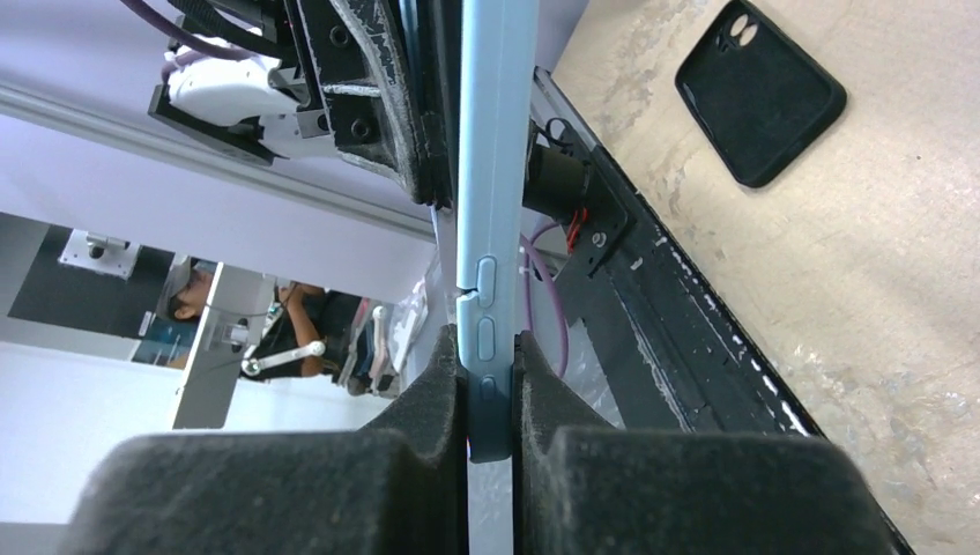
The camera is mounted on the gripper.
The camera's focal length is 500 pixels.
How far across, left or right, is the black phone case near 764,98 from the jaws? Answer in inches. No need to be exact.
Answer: 7in to the right
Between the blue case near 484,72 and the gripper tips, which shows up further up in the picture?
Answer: the blue case near 484,72
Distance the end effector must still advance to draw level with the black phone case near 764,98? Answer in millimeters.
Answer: roughly 221mm
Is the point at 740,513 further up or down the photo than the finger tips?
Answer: down
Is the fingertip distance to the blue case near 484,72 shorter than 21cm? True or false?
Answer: true
